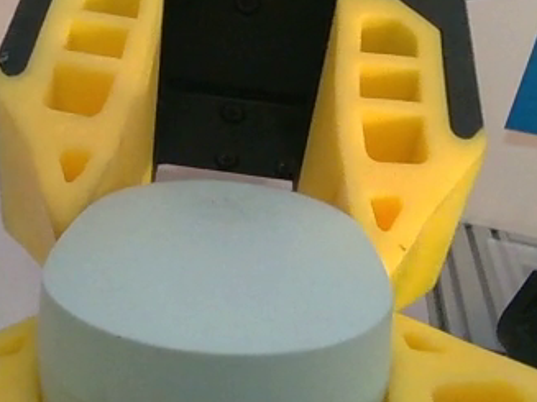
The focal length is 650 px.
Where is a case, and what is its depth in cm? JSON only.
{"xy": [215, 327], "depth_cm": 6.0}
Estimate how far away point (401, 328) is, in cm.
8.0
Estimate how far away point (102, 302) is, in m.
0.06
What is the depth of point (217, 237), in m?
0.08
